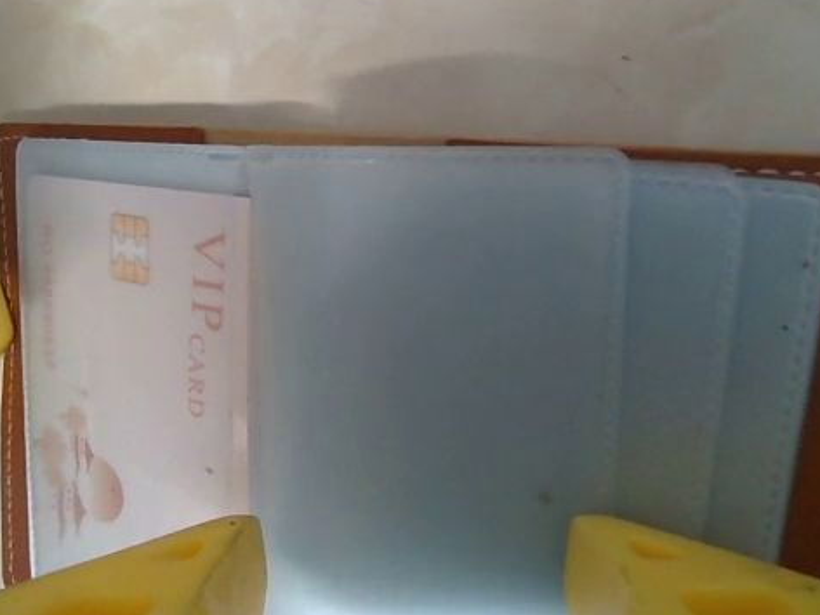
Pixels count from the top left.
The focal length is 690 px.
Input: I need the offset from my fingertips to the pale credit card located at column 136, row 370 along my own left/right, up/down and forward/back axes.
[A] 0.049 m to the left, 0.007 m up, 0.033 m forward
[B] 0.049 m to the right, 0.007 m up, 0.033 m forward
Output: [A]
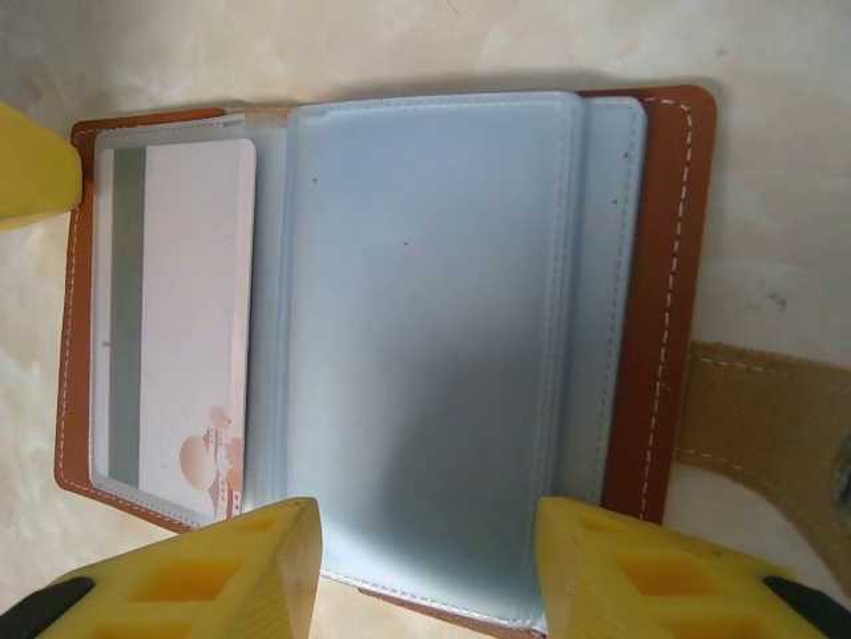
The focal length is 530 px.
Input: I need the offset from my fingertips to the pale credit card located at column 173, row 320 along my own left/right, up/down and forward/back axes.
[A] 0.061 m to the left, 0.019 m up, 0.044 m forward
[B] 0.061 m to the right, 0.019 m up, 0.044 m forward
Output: [A]
